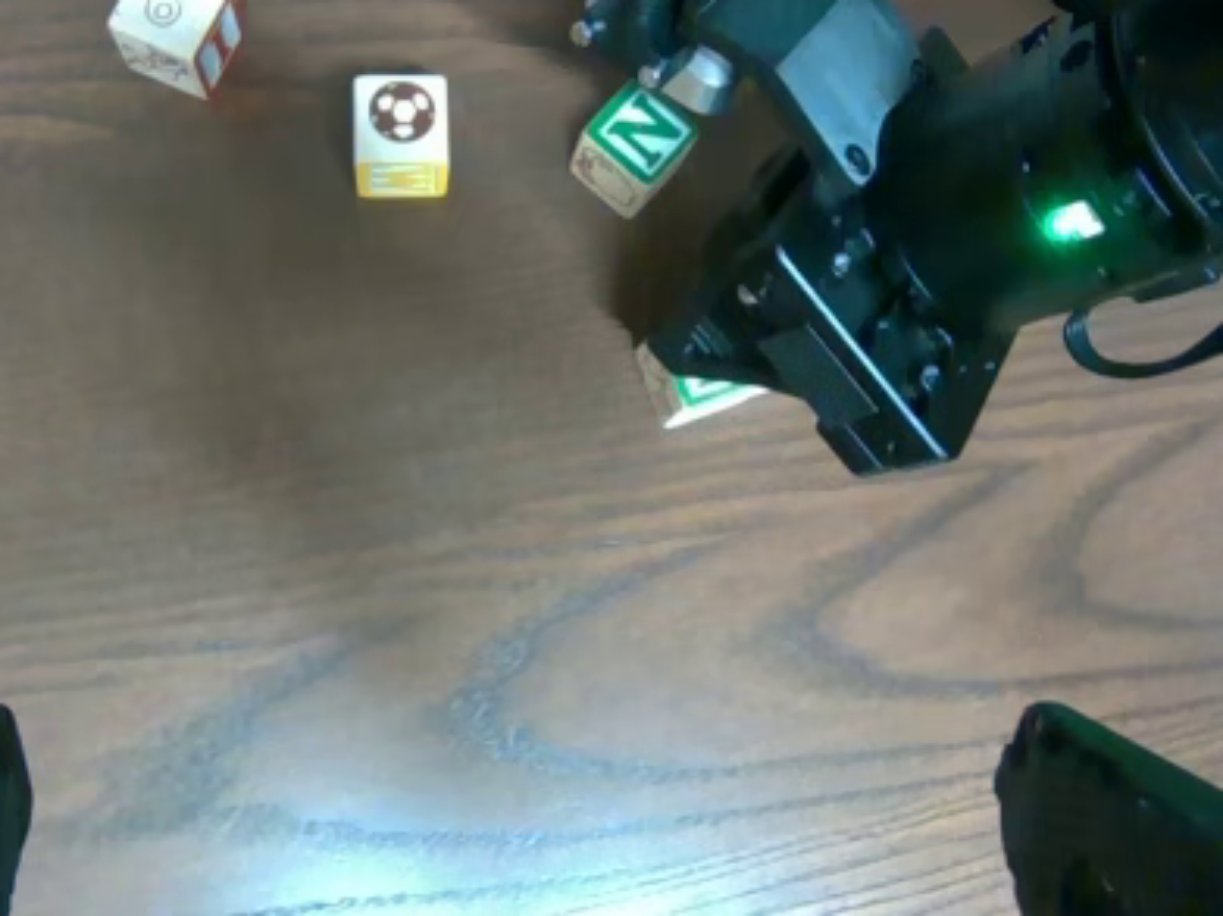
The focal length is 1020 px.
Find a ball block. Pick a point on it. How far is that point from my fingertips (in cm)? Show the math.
Where the fingertips would meet: at (496, 764), depth ≈ 9.5 cm
Ball block: at (633, 148), depth ≈ 33.1 cm
Ahead = object depth - fingertip depth = 33.1 - 9.5 = 23.6 cm
Right of the fingertips ≈ 4.2 cm
Down from the fingertips ≈ -11.7 cm
Straight-line distance = √(ahead² + right² + down²) = √(23.6² + 4.2² + (-11.7)²) = 26.7 cm
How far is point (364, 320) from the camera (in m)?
0.34
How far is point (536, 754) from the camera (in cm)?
32.1
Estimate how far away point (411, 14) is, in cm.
36.5
